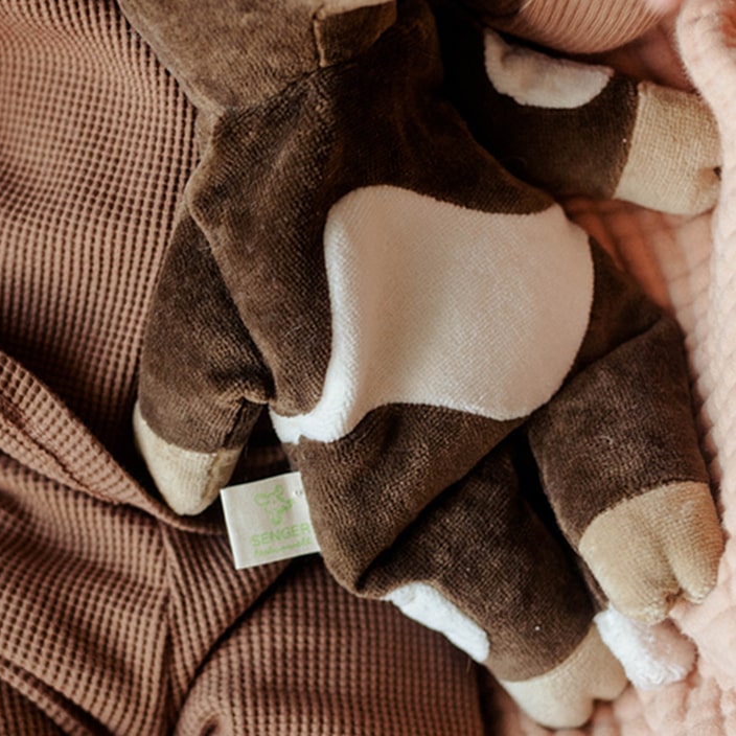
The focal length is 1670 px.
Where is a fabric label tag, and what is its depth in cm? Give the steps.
Pixel: (268, 521)
Edge pixels: (224, 515), (311, 525)
Span in the image = sqrt((311 - 224)^2 + (525 - 515)^2) = 88 px
Actual span: about 2.7 cm
Distance = focal length * actual span / span in the image = 1670 * 2.7 / 88 = 51.2 cm
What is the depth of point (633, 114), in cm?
50.3
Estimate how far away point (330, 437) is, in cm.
47.1
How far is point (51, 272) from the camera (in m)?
0.522
